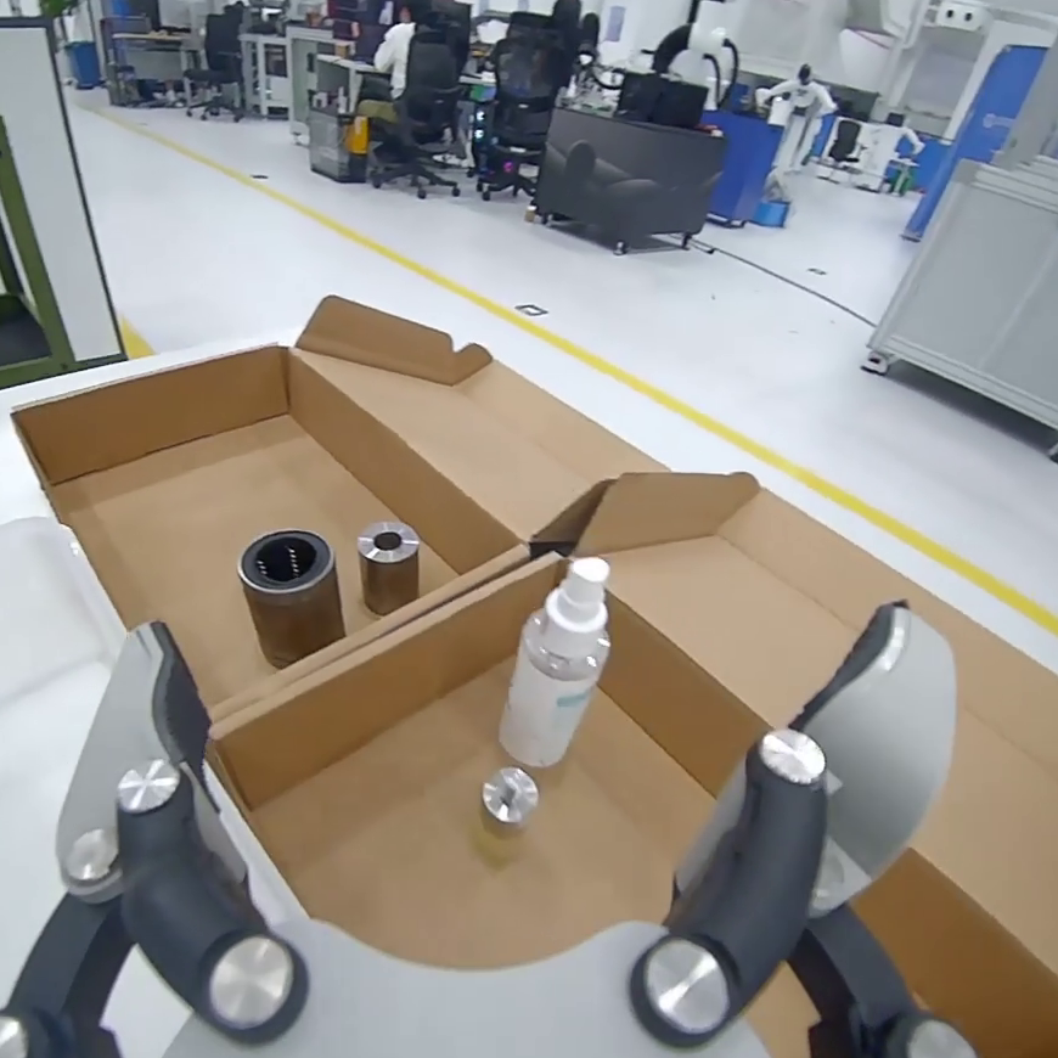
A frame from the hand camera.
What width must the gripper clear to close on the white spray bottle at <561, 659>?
3.8 centimetres.
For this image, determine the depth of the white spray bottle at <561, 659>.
25.8 centimetres.
